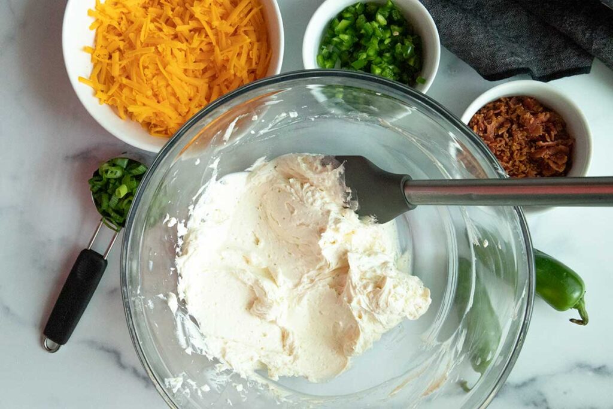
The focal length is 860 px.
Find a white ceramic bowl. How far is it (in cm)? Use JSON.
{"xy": [555, 105], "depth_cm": 59.5}
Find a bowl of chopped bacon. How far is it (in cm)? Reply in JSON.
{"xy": [531, 129], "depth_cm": 59.2}
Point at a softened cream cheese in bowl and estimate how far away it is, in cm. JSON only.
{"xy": [290, 272], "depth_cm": 56.4}
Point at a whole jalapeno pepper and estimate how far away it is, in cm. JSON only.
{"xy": [477, 320], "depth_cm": 55.0}
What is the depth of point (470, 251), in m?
0.568
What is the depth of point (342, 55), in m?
0.606
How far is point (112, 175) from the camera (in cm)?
59.0
